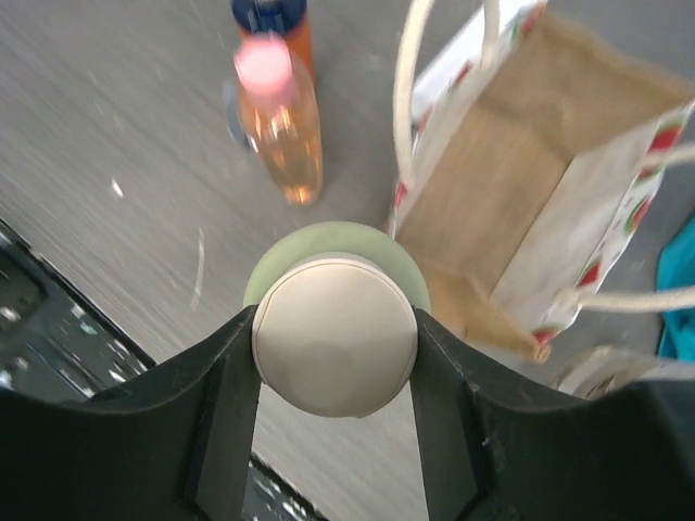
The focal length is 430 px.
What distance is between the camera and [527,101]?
1.265 ft

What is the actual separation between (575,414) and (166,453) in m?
0.058

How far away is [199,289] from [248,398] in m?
0.325

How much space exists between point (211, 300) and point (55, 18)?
0.339 m

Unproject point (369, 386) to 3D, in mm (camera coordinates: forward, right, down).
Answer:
(122, 8, 35)

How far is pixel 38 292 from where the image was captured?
0.417 metres

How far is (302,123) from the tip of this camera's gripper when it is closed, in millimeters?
168

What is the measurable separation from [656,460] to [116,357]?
0.462m

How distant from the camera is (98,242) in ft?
1.400

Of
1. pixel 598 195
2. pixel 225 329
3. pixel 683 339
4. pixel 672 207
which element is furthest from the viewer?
pixel 672 207

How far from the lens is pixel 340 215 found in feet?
1.415

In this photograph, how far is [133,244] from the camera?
42.7 centimetres

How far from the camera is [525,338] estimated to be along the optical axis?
0.268 meters

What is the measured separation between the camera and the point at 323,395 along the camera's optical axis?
4.83 inches

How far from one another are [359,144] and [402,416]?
275 mm

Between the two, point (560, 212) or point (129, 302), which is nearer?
point (560, 212)

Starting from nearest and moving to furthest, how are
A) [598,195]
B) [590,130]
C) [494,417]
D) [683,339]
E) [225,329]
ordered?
[494,417], [225,329], [598,195], [590,130], [683,339]

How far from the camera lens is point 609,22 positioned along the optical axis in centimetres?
44.8

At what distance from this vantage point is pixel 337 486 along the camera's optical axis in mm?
412

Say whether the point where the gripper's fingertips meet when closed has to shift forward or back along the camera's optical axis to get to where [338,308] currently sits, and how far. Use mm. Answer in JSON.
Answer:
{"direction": "back", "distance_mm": 29}

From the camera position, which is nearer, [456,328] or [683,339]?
[456,328]

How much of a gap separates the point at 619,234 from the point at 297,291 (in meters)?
0.266

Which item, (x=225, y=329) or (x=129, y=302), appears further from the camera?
(x=129, y=302)

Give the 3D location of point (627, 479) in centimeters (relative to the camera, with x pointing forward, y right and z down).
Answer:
(4.0, 2.7, 2.0)

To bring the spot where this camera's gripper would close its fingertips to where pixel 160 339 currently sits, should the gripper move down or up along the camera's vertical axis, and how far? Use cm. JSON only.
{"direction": "down", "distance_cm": 5.5}

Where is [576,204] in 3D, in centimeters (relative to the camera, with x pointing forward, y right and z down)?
(37.0, 20.5, -5.3)

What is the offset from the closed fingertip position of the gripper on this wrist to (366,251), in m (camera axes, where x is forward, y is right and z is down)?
(0.003, 0.011, -0.023)
